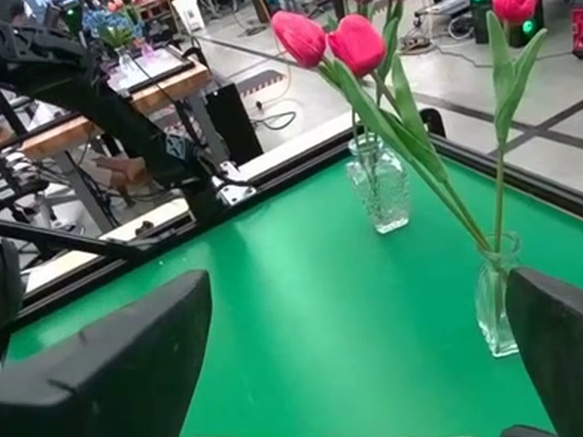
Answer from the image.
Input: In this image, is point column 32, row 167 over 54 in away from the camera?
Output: Yes.
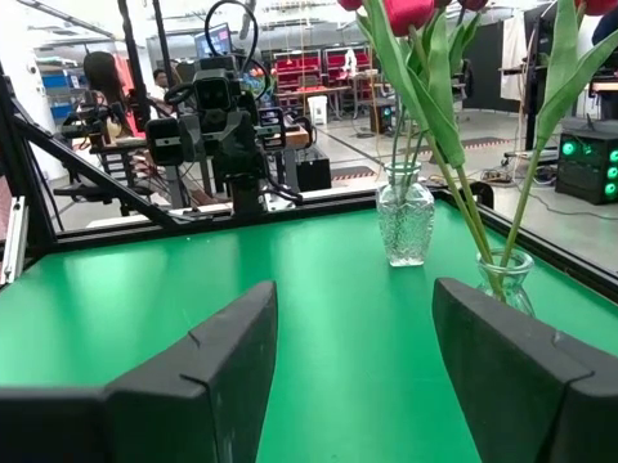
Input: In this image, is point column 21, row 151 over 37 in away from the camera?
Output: No.
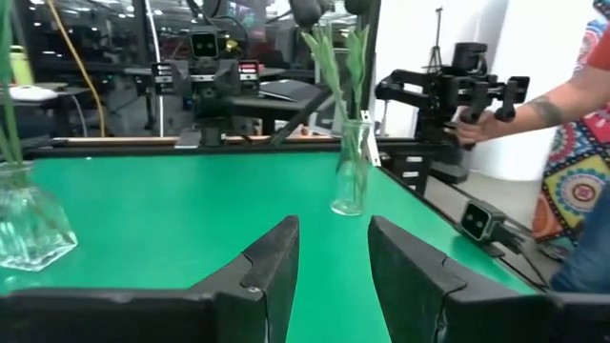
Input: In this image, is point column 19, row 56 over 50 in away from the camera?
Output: Yes.
